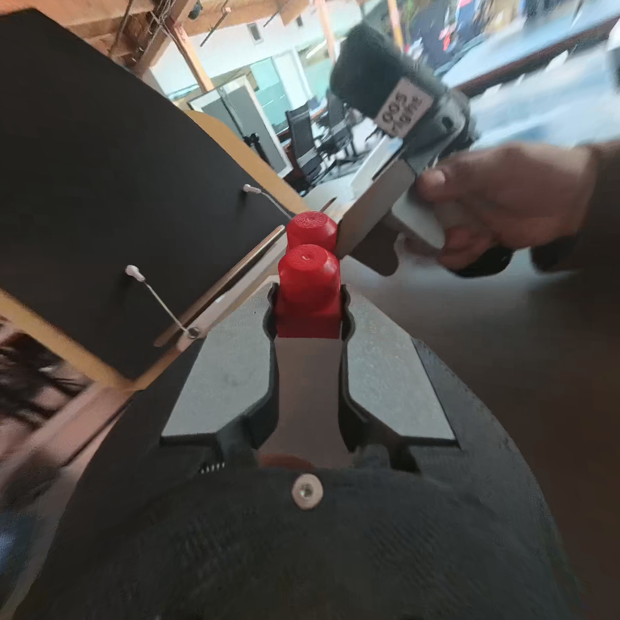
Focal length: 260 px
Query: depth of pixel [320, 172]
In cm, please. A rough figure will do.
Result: 291 cm.
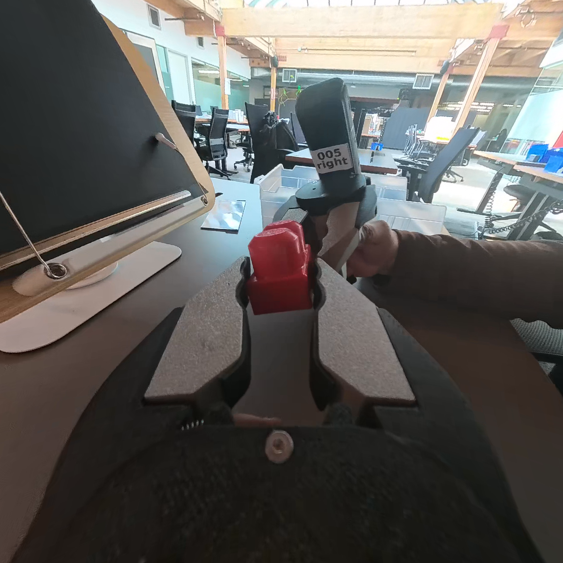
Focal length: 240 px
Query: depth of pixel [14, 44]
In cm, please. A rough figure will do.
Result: 19 cm.
